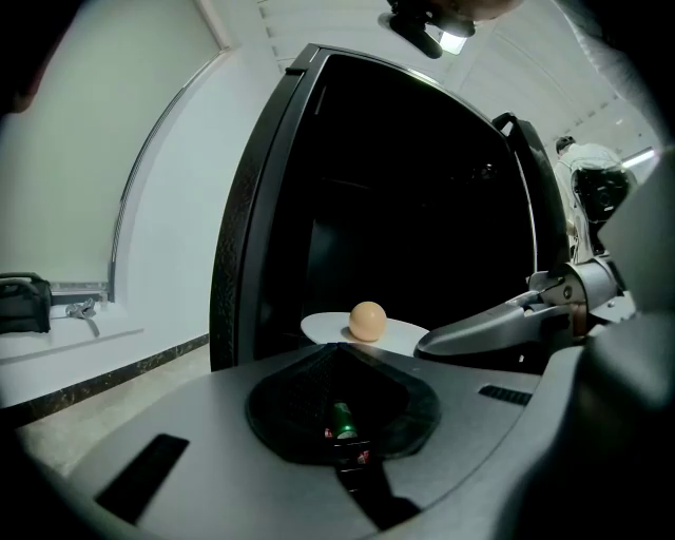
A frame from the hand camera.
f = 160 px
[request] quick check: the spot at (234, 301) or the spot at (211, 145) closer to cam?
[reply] The spot at (234, 301).
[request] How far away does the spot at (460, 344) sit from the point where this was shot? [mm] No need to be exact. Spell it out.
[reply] Seventy-seven millimetres.
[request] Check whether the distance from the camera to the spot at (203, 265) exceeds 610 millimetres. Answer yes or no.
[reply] Yes.
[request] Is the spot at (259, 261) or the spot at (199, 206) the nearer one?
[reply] The spot at (259, 261).
